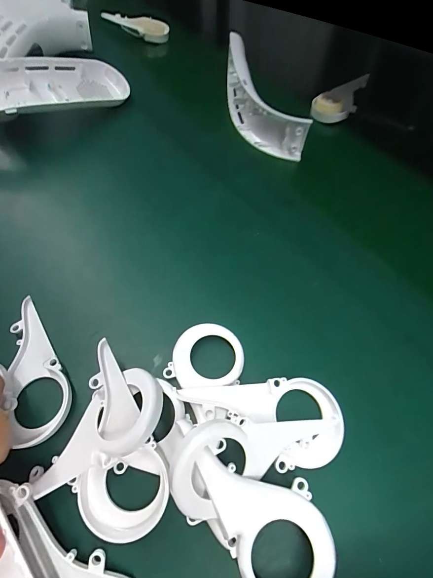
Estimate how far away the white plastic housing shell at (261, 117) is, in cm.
32.2
